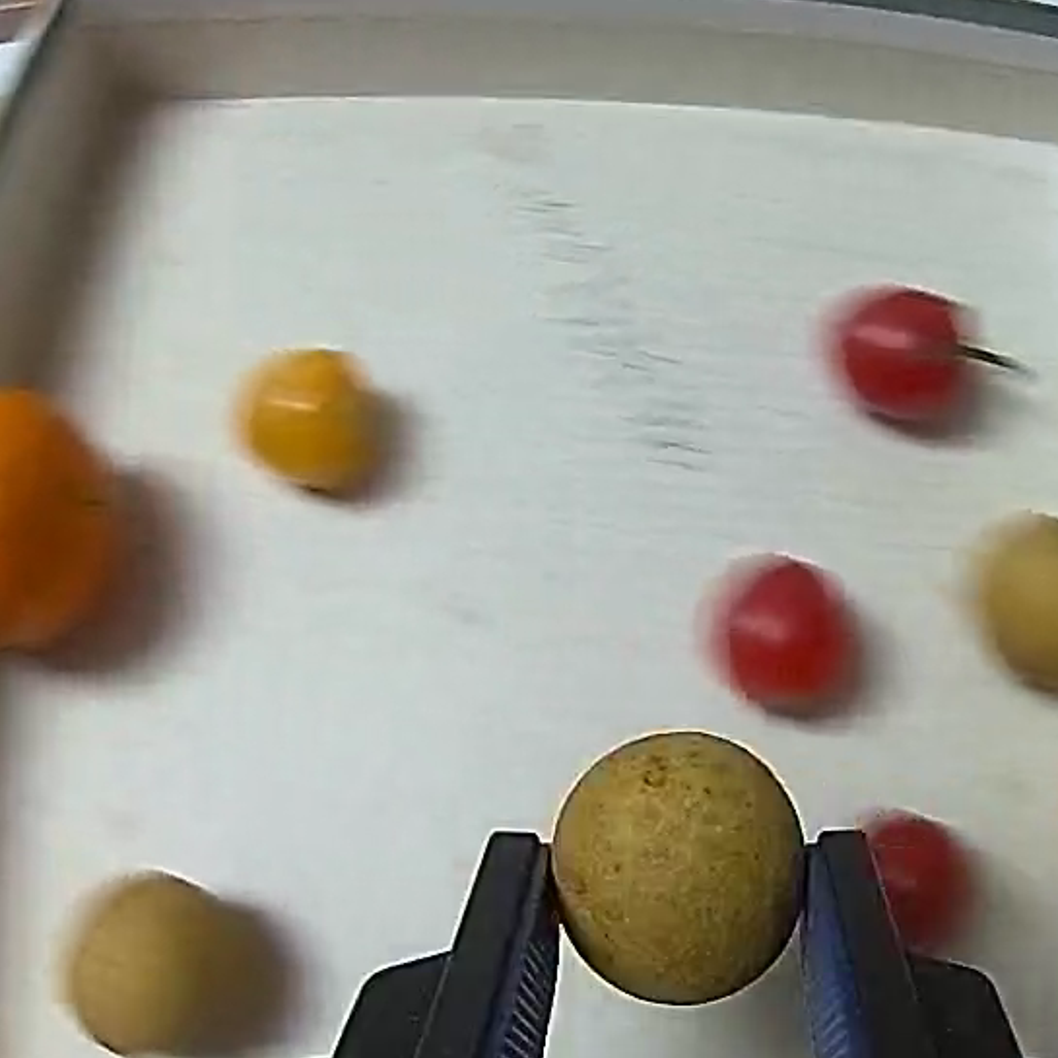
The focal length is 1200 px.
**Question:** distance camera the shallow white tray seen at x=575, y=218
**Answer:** 21 cm

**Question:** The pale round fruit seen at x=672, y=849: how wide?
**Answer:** 2 cm

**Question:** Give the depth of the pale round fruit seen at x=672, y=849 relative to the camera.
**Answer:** 10 cm

